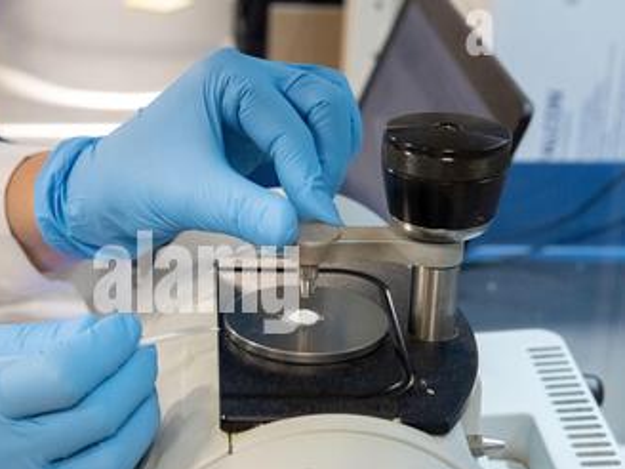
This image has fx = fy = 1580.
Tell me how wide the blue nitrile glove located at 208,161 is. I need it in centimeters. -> about 8.7 cm
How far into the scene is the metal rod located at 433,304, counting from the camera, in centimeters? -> about 72.5 cm
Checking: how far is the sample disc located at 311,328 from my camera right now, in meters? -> about 0.725 m
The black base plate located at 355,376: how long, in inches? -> about 4.5 in
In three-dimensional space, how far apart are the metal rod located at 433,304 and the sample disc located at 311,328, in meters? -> about 0.057 m
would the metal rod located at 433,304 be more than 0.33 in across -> yes
